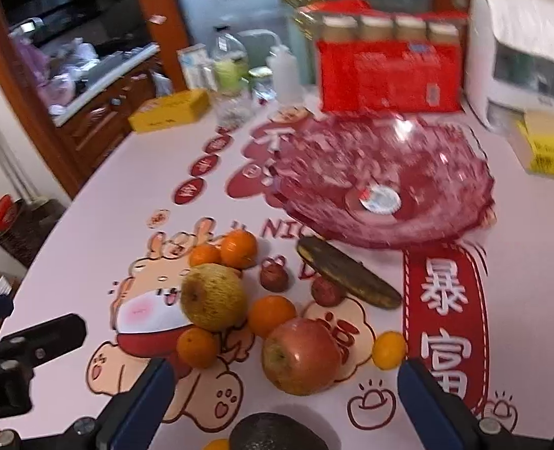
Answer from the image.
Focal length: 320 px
**the depth at the apple at 301,356, in centimetres?**
22.7

**what is distance of the avocado at 280,444 to the camera
I need it in centimetres.**
18.5

**What's the camera's distance to the spot at pixel 39,415, in centimetres?**
26.2

**distance from the avocado at 280,444 to the apple at 301,356, in centimetres?**
7.1

**Who's closer to the camera, the spot at pixel 441,82 or the spot at pixel 461,416?**
spot at pixel 461,416

